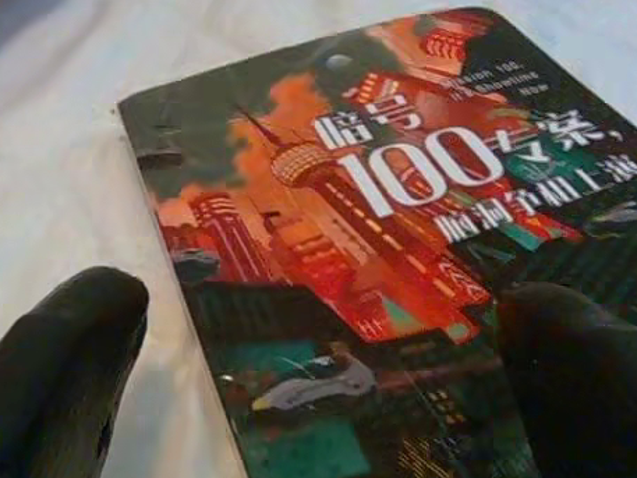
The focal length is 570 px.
Estimate how far from the lens the cover at column 410, row 244 is. In cm, please.
Around 14.2 cm.

Give me the difference in range between the spot at column 52, row 109 and the spot at column 180, row 245, the first being farther. In cm, please.
Around 5.8 cm, I think.

Please verify whether the lens is less than 34 cm from the spot at column 372, row 49.
Yes

Tell me which of the spot at column 326, row 152 and the spot at column 523, row 29 sits nearer to the lens.
The closer one is the spot at column 326, row 152.

Figure out the depth difference between the spot at column 449, row 105 and the closer spot at column 482, row 422
In cm, please.
The spot at column 449, row 105 is 6.9 cm farther back.

Estimate the real-world distance between the spot at column 449, row 105 and the spot at column 523, row 29. In cm, please.
Somewhere around 8.6 cm.

Find the real distance, not the image one, between the spot at column 372, row 49 and the cover at column 410, row 244. In cm, please.
Approximately 8.9 cm.

